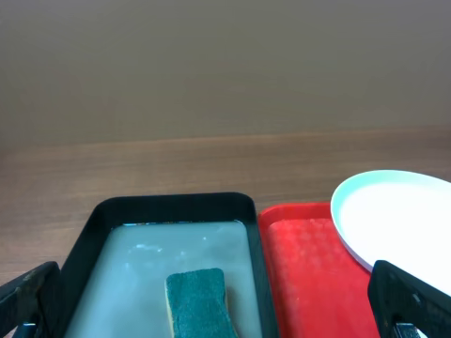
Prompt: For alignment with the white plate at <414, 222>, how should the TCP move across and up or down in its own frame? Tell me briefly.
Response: You'd move 23.5 centimeters to the right and 14.2 centimeters down.

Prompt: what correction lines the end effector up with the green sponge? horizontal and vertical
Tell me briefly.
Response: It needs 1.9 centimeters to the left and 13.6 centimeters down.

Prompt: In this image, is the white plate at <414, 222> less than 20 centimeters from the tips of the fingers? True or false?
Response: False.

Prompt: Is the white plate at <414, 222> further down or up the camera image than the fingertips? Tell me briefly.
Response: In the camera image, the white plate at <414, 222> appears further up.

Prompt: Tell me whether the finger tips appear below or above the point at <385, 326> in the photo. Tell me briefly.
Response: The finger tips appear above the point at <385, 326> in the photo.

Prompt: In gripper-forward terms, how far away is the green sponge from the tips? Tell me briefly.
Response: It's 12.1 centimeters.

